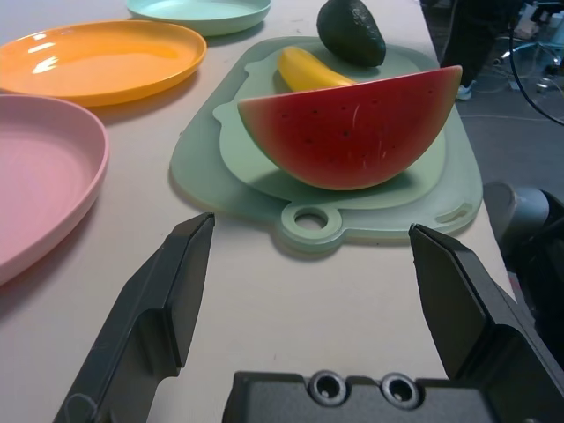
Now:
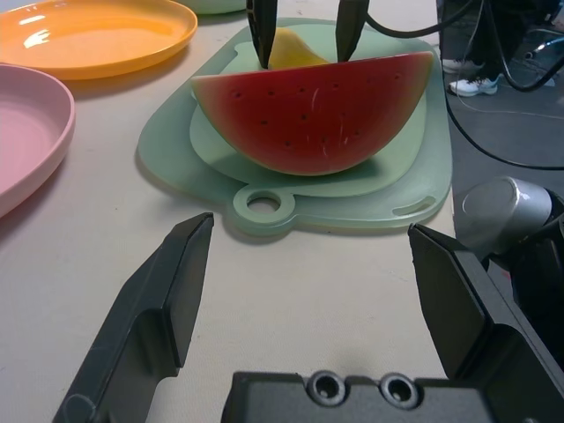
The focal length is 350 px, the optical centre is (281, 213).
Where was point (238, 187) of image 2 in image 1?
[283, 205]
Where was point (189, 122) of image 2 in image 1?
[216, 144]
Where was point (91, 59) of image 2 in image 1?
[103, 86]
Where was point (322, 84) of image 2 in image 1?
[362, 101]
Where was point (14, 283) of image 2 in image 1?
[73, 317]
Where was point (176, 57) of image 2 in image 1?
[187, 80]
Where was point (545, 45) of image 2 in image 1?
[510, 52]
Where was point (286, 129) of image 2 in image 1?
[330, 147]
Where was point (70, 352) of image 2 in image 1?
hidden
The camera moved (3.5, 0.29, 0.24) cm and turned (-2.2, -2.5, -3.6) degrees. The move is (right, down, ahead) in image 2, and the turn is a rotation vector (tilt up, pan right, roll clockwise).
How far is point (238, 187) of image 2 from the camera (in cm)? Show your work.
Same point in image 1: (283, 205)
Lens distortion: small
Corrected for the turn = (283, 205) rotated by (2.2, 2.5, 3.6) degrees = (299, 192)
Disparity in x = 299 - 238 = 61 px
Pixels from centre = 299 - 281 = 18 px
Depth = (focal length * move right - pixels from centre * move ahead) / disparity = (350 * 3.5 - 18 * 0.24) / 61 = (1225 - 4.32) / 61 = 1220.68 / 61 = 20.0 cm
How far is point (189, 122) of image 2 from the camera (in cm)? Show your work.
Same point in image 1: (216, 144)
Lens distortion: small
Corrected for the turn = (216, 144) rotated by (2.2, 2.5, 3.6) degrees = (236, 127)
Disparity in x = 236 - 189 = 47 px
Pixels from centre = 236 - 281 = -45 px
Depth = (focal length * move right - pixels from centre * move ahead) / disparity = (350 * 3.5 - (-45) * 0.24) / 47 = (1225 - (-10.8)) / 47 = 1235.8 / 47 = 26.3 cm
